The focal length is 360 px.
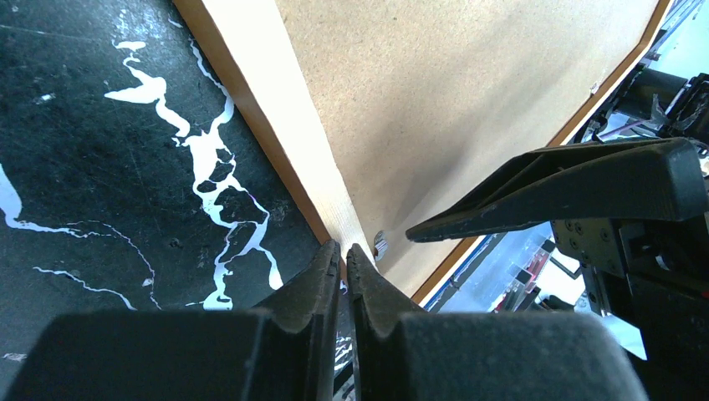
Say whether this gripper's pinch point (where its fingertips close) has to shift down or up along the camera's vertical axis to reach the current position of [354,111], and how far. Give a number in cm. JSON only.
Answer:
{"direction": "up", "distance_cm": 5.2}

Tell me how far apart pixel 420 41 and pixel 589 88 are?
0.969ft

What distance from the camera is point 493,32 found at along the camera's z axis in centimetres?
16.9

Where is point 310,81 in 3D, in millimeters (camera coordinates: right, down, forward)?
(-11, -38, 112)

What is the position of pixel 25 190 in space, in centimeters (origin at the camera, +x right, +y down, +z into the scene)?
(-7.4, -0.3, 8.2)

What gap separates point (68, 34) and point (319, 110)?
0.07 metres

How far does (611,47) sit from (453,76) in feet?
0.86

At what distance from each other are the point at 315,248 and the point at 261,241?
0.124ft

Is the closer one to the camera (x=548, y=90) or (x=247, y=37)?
(x=247, y=37)

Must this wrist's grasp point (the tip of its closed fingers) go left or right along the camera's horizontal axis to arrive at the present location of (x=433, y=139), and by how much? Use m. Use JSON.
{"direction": "right", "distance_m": 0.046}

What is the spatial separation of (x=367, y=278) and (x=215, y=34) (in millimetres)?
72

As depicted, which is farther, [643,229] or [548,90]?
[548,90]

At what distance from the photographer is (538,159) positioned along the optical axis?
0.576ft

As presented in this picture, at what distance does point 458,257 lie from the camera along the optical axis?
30.4cm

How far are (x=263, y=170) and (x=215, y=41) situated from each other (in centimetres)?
5.2

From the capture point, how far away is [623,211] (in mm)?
120

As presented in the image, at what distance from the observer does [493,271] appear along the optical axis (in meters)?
0.57

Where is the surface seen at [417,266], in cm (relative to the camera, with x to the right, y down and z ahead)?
(5.1, 4.6, 26.7)

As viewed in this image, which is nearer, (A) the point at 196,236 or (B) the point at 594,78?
(A) the point at 196,236

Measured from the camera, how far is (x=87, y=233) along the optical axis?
9.7 cm

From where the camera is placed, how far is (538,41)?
0.681ft

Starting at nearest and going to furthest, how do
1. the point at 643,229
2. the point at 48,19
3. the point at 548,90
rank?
the point at 48,19
the point at 643,229
the point at 548,90

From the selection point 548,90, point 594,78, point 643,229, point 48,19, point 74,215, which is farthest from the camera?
point 594,78

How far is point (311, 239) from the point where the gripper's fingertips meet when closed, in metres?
0.03

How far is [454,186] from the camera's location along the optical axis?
23.5 cm

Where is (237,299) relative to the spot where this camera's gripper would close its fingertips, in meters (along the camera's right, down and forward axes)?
(-0.046, 0.024, 0.008)

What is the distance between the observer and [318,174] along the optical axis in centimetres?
12.4
